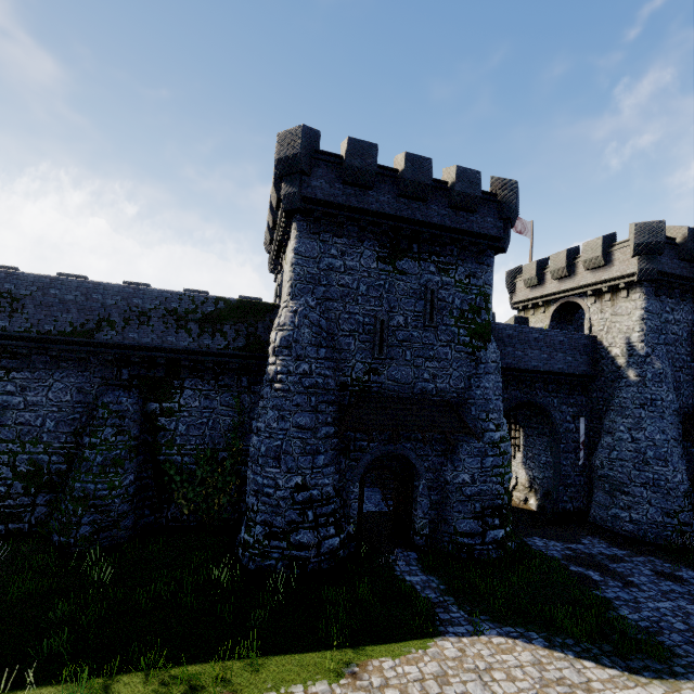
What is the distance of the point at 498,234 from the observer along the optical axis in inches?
651

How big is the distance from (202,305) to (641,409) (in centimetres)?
2362

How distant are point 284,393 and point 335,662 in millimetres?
7931

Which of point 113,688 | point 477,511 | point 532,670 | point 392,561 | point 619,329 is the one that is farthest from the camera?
point 619,329

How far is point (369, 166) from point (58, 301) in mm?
13918

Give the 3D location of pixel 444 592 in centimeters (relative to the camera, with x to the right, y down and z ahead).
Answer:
(336, 849, 1200)

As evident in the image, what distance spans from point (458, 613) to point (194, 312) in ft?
49.3

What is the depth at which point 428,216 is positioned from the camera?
15586 millimetres

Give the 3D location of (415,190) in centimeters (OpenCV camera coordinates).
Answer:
(299, -680, 1506)

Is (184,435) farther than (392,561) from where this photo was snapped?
Yes

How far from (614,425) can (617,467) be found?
234 cm

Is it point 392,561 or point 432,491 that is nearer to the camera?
point 392,561

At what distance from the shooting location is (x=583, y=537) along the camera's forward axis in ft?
58.2

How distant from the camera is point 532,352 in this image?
68.0 feet

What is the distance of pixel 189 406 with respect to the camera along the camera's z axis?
1574 centimetres

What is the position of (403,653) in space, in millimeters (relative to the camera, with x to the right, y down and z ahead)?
(1446, 7780, 8812)

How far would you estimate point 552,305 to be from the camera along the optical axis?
25.7m

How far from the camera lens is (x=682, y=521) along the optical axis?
698 inches

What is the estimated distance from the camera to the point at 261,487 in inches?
506

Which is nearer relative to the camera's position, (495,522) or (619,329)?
(495,522)

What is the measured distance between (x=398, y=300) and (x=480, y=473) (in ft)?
27.6

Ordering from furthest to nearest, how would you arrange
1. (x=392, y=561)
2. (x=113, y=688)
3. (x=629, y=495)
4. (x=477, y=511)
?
(x=629, y=495) → (x=477, y=511) → (x=392, y=561) → (x=113, y=688)

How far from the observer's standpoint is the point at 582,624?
11.0 metres
